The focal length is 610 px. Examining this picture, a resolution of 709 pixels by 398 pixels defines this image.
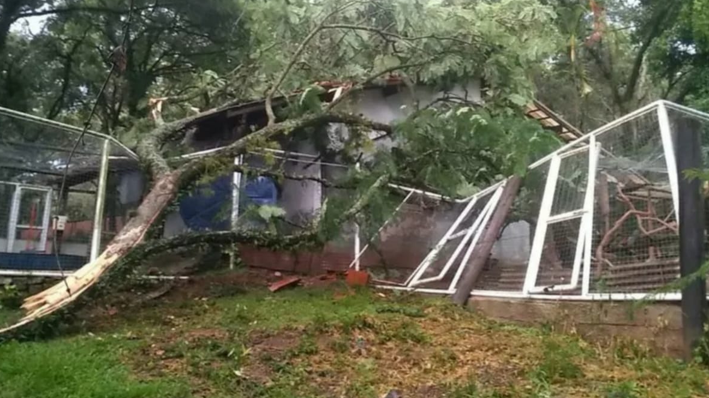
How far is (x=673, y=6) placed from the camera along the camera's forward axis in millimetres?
11753

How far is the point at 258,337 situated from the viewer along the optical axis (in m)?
4.42

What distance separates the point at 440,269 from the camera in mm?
7259

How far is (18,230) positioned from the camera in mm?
5701

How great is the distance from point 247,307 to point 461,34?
4585 millimetres

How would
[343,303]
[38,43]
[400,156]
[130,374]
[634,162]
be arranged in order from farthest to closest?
[38,43], [400,156], [343,303], [634,162], [130,374]

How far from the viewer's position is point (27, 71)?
38.8 feet

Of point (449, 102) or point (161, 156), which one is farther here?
point (449, 102)

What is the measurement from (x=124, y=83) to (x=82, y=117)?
110 inches

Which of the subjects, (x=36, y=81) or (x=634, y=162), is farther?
(x=36, y=81)

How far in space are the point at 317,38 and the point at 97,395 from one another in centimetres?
652

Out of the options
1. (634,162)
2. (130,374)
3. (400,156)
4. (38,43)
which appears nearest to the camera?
(130,374)

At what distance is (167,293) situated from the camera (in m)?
6.34

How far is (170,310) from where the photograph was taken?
223 inches

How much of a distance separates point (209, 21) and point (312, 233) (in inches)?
258

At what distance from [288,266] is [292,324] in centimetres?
316

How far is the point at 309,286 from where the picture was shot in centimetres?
717

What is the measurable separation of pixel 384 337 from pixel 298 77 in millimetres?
5199

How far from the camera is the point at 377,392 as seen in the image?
3332 millimetres

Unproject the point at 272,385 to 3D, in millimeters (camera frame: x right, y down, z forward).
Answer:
(-465, 1054, 3434)

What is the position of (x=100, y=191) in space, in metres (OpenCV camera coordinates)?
(-2.64, -0.07, 6.26)

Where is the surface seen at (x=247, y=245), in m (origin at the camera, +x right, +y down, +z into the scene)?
(-1.38, 0.60, 7.78)

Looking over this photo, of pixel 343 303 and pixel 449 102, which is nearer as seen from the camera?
pixel 343 303
